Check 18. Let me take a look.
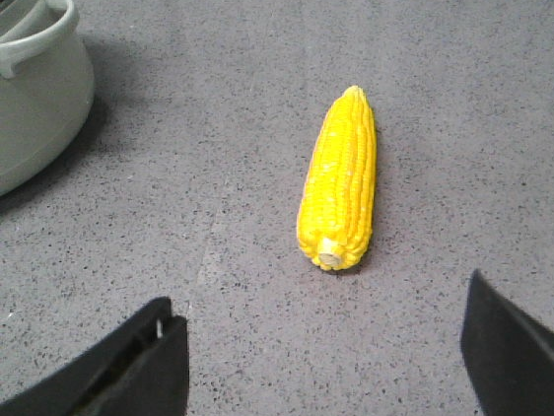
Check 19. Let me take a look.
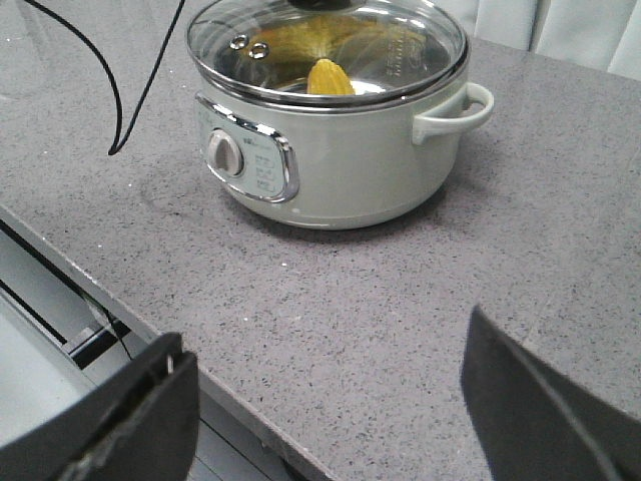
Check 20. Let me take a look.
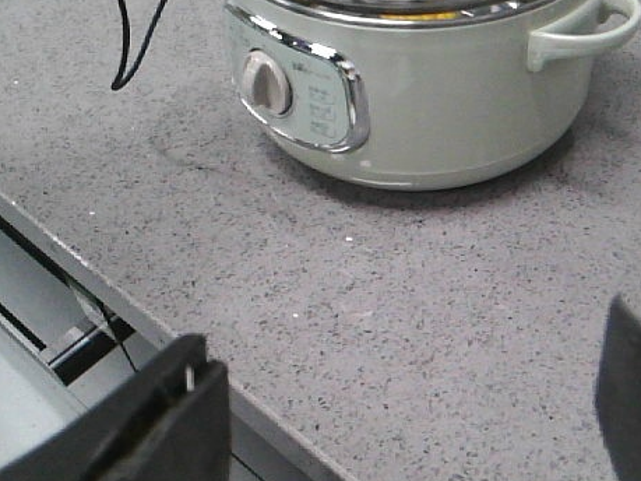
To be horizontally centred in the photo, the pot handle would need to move left.
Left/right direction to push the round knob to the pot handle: right.
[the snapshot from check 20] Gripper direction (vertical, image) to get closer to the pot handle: up.
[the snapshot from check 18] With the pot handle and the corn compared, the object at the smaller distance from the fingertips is the corn.
